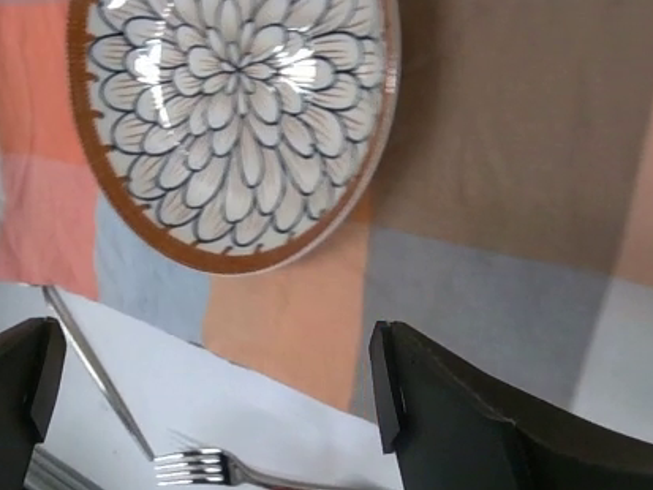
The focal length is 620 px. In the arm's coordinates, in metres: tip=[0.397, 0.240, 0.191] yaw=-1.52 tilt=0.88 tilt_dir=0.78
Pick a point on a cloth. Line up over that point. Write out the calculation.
Cloth: at (538, 223)
Where the gripper would land: (459, 226)
Offset right in the picture: about 0.031 m
Offset up in the picture: about 0.005 m
Picture right, in the arm's axes = (cos(yaw), sin(yaw)) = (cos(-1.52), sin(-1.52)) = (0.051, -0.999)
Picture up, in the arm's axes = (-sin(yaw), cos(yaw)) = (0.999, 0.051)
Move = offset right * picture right + offset up * picture up = 0.031 * (0.051, -0.999) + 0.005 * (0.999, 0.051) = (0.007, -0.031) m
Goal = tip + move = (0.397, 0.240) + (0.007, -0.031) = (0.404, 0.209) m
Distance to move = sqrt(0.007^2 + (-0.031)^2) = 0.032 m
Lined up before the move (within 0.02 m)? 0.032 >= 0.02, so no
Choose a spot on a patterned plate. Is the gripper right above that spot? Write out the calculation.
Patterned plate: at (236, 38)
Where the gripper would land: (459, 226)
Offset right in the picture: about -0.121 m
Offset up in the picture: about 0.082 m
Picture right, in the arm's axes = (cos(yaw), sin(yaw)) = (cos(-1.52), sin(-1.52)) = (0.051, -0.999)
Picture up, in the arm's axes = (-sin(yaw), cos(yaw)) = (0.999, 0.051)
Move = offset right * picture right + offset up * picture up = -0.121 * (0.051, -0.999) + 0.082 * (0.999, 0.051) = (0.076, 0.125) m
Goal = tip + move = (0.397, 0.240) + (0.076, 0.125) = (0.473, 0.365) m
Distance to move = sqrt(0.076^2 + 0.125^2) = 0.146 m
Lined up (within 0.02 m)? 0.146 >= 0.02, so no
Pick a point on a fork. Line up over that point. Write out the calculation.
Fork: at (195, 465)
Where the gripper would land: (459, 226)
Offset right in the picture: about -0.172 m
Offset up in the picture: about -0.197 m
Picture right, in the arm's axes = (cos(yaw), sin(yaw)) = (cos(-1.52), sin(-1.52)) = (0.051, -0.999)
Picture up, in the arm's axes = (-sin(yaw), cos(yaw)) = (0.999, 0.051)
Move = offset right * picture right + offset up * picture up = -0.172 * (0.051, -0.999) + (-0.197) * (0.999, 0.051) = (-0.206, 0.162) m
Goal = tip + move = (0.397, 0.240) + (-0.206, 0.162) = (0.191, 0.402) m
Distance to move = sqrt((-0.206)^2 + 0.162^2) = 0.262 m
Lined up before the move (within 0.02 m)? 0.262 >= 0.02, so no
